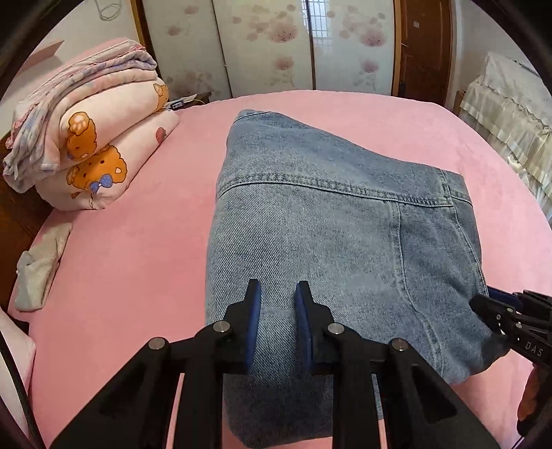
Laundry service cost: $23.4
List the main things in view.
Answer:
Denim garment, pink bed, folded bedding, black grippers, wardrobe doors
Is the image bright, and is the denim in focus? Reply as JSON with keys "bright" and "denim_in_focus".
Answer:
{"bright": true, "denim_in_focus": true}
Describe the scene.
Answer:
A blue denim garment is spread on a pink bed, with black grippers reaching in from the bottom and the right. Folded bedding with a cartoon bear print is stacked on the left. Behind the bed are pale doors with a floral pattern.
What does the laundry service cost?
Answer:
The laundry service costs $23.4.
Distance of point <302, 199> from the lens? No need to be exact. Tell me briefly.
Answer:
Point <302, 199> is at a depth of 0.16 m.
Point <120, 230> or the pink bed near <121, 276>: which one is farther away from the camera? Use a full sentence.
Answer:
Of point <120, 230> and the pink bed near <121, 276>, the one farther from the camera is point <120, 230>.
